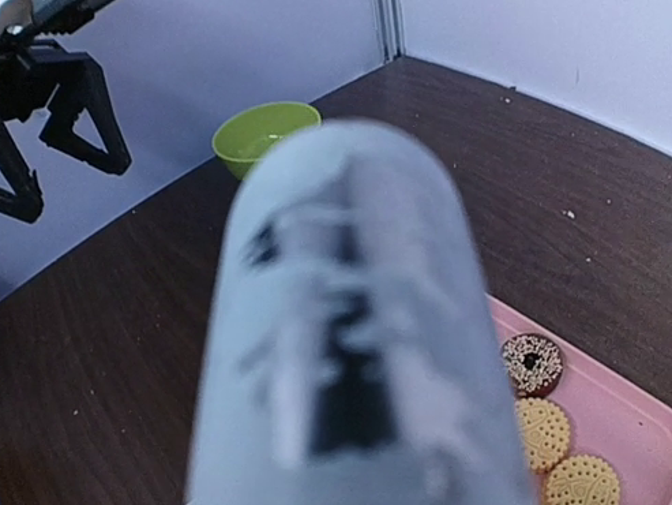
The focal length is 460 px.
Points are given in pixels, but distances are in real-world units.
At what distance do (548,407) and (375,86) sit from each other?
47.6 centimetres

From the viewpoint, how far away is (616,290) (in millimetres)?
316

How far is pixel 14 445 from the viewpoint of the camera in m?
0.292

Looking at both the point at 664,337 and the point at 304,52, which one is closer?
the point at 664,337

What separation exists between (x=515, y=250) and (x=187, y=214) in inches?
12.57

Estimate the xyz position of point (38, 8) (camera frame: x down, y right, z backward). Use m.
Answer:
(-0.125, -0.152, -0.180)

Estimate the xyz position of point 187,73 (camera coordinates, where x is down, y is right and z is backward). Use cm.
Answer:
(-21.7, -18.0, -51.2)

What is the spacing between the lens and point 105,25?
41.8 centimetres

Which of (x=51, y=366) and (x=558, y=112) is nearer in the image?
(x=51, y=366)

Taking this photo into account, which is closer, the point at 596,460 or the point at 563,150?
the point at 596,460

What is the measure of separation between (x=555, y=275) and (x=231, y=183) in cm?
33.6

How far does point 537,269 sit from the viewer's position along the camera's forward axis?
34.4 centimetres

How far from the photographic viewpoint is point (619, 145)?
1.447 ft

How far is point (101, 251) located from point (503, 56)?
1.811 feet

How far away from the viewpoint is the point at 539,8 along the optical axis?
47.3 centimetres

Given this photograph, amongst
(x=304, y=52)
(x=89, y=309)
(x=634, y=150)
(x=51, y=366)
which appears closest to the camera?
(x=51, y=366)

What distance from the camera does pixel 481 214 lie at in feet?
1.299

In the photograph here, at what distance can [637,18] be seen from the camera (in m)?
0.381

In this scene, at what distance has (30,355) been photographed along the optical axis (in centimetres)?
35.7

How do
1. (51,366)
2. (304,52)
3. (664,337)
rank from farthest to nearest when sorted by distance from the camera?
(304,52) > (51,366) > (664,337)

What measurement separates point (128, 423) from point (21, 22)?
0.275 meters

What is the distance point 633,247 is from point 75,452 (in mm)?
478

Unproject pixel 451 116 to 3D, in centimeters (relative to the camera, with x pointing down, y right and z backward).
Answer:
(-15.9, 13.6, -51.6)
